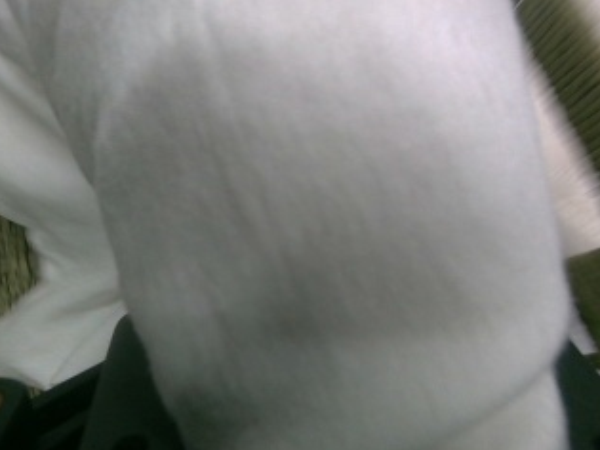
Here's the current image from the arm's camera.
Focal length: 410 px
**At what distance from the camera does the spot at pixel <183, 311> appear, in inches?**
2.4 inches.

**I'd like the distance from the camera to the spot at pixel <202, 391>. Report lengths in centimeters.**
6.0 centimeters.

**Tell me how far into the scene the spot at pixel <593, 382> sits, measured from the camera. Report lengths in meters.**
0.066 meters.

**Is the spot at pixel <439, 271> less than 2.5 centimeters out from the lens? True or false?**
False.

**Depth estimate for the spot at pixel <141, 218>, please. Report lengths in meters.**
0.060 meters.

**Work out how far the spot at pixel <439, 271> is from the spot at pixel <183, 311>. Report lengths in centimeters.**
3.6 centimeters.

